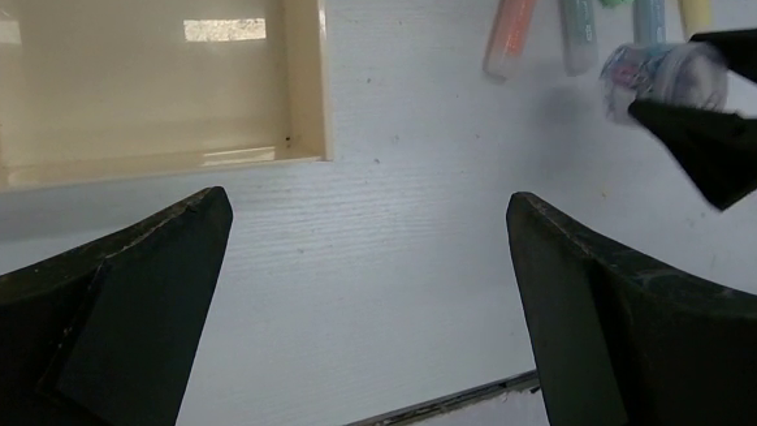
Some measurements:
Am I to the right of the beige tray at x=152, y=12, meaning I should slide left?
Yes

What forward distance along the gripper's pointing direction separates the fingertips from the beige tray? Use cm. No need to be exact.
16 centimeters

